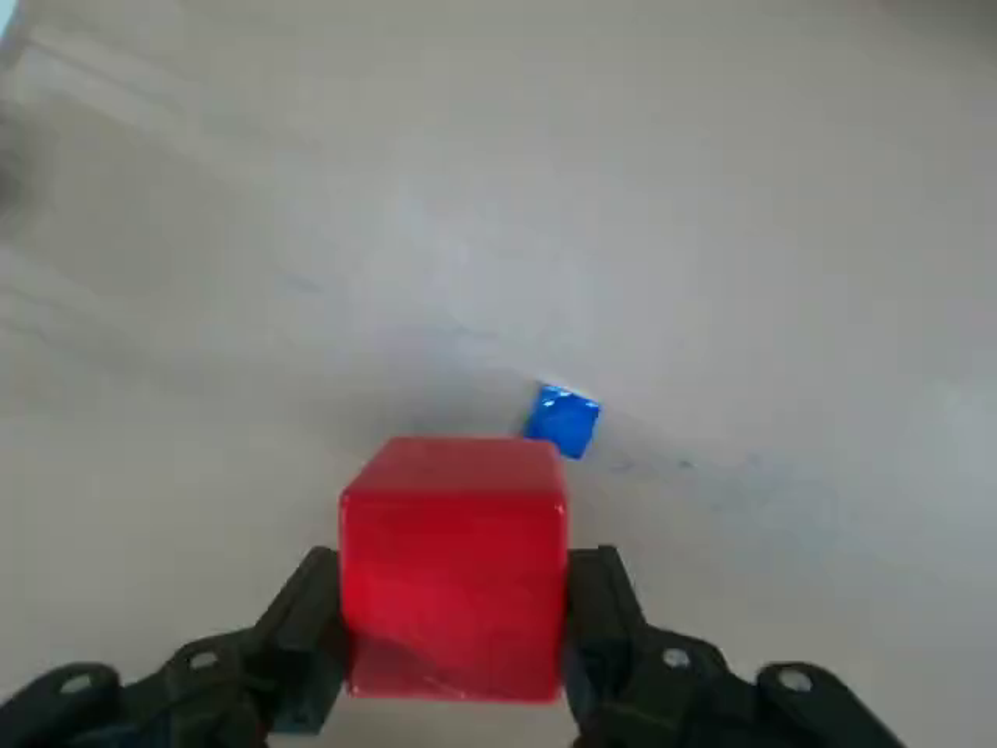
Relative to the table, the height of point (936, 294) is 0.00 m.
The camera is 0.34 m above the table.
